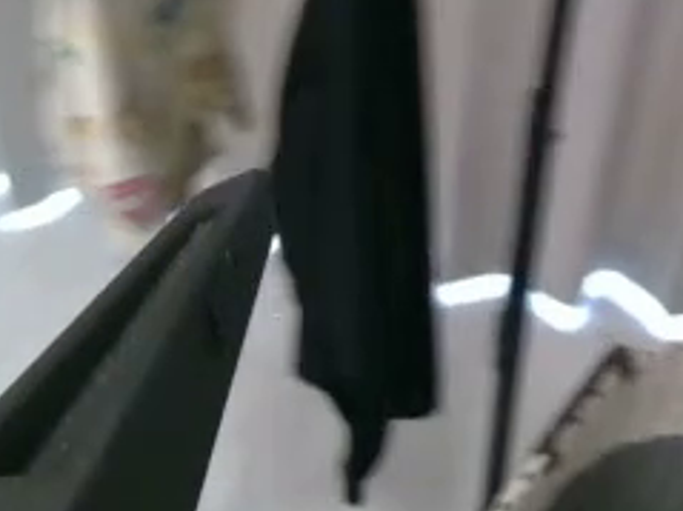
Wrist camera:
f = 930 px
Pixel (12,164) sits 1.6 m from the camera.
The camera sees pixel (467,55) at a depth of 1.2 m.
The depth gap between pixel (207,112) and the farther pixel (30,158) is 0.9 m.
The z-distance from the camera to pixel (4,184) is 1.7 m.
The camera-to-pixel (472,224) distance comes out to 1.3 m.
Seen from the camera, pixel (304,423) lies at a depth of 1.4 m.
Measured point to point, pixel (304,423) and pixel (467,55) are 0.6 m apart.
